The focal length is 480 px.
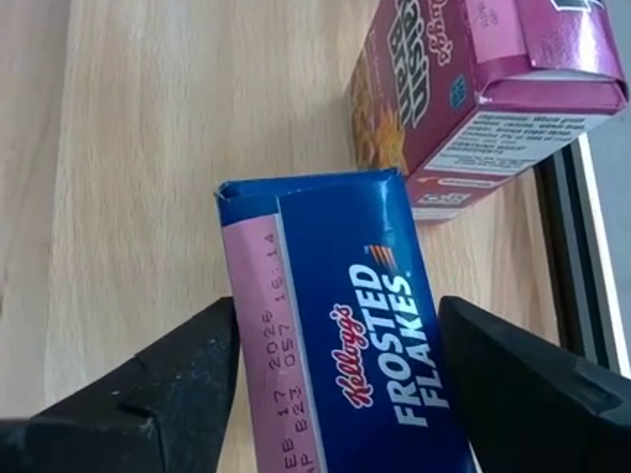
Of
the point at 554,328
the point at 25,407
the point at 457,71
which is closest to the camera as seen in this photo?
the point at 457,71

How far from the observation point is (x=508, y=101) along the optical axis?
0.379 feet

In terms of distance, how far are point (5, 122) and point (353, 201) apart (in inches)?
10.01

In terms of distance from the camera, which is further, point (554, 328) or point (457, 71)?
point (554, 328)

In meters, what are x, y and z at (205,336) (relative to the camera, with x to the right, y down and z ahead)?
(-0.019, 0.017, 0.083)

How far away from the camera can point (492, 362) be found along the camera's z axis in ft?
0.270

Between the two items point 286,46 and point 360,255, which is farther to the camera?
point 286,46

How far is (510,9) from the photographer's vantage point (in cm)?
11.8

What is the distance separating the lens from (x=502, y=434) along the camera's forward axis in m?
0.080

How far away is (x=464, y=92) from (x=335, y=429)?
85 millimetres

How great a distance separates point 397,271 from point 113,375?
55 millimetres

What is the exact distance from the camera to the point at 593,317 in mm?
268

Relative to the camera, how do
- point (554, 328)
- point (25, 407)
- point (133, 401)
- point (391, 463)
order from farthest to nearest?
point (554, 328) → point (25, 407) → point (391, 463) → point (133, 401)

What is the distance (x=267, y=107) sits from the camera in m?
0.239

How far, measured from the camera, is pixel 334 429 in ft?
0.286

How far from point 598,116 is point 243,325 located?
0.102 m

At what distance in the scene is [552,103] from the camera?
0.383 feet

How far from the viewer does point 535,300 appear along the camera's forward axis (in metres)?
0.277

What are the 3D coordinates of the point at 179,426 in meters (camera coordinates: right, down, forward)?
(-0.019, 0.027, 0.067)

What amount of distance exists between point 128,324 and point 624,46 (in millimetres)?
1654

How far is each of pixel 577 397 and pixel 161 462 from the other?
0.055 m

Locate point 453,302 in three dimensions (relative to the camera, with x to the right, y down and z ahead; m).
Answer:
(0.029, 0.014, 0.102)
